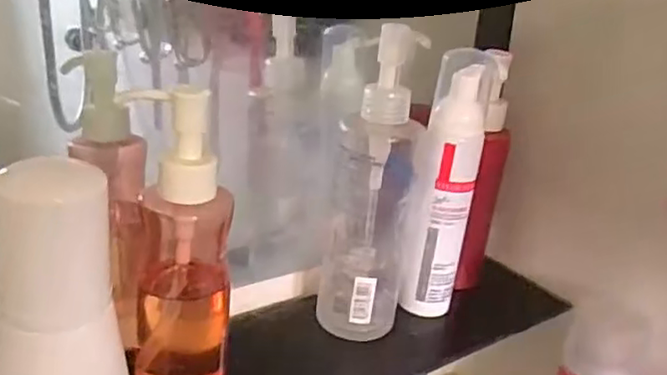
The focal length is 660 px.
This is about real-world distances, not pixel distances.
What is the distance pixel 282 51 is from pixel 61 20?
52.3 centimetres

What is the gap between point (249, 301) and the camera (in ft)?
1.45

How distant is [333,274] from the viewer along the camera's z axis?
0.40m

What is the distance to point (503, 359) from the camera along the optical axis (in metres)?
0.56

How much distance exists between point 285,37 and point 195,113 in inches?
6.51

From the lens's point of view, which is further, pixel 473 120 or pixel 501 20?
pixel 501 20

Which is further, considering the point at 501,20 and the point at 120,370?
the point at 501,20

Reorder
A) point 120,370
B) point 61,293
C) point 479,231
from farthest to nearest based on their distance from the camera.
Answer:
point 479,231 > point 120,370 > point 61,293

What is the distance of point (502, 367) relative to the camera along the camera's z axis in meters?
0.56

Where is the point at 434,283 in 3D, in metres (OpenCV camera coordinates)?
(0.067, 0.063, 0.434)

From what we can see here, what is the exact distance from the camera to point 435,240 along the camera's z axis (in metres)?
0.42

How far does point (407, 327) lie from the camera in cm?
44.3

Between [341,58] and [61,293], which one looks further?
[341,58]

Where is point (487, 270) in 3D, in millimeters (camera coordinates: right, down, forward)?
(115, 62, 489)

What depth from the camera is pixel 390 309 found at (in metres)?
0.42

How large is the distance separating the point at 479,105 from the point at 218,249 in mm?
185

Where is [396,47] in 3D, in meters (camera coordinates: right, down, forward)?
(0.035, -0.077, 0.363)

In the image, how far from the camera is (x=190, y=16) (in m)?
0.66

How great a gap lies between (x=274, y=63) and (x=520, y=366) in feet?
1.04

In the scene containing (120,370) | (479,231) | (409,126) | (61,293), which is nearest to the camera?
(61,293)

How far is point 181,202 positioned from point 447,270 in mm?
200

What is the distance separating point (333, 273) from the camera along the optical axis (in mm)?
404
